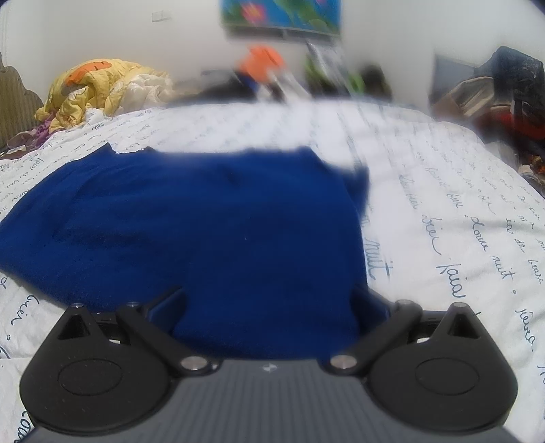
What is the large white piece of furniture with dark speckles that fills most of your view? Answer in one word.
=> Table
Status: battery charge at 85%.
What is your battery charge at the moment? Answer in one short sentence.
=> My battery charge is at 85%.
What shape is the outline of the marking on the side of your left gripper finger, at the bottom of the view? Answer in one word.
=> Circle
In the actual world, the spot at (370, 150) is how far from the spot at pixel (102, 89)?
=> About 0.98 meters.
How far are the spot at (189, 50) and the spot at (411, 97) from each other?
=> About 2.13 meters.
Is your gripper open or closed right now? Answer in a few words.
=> Open, with the jaws apart.
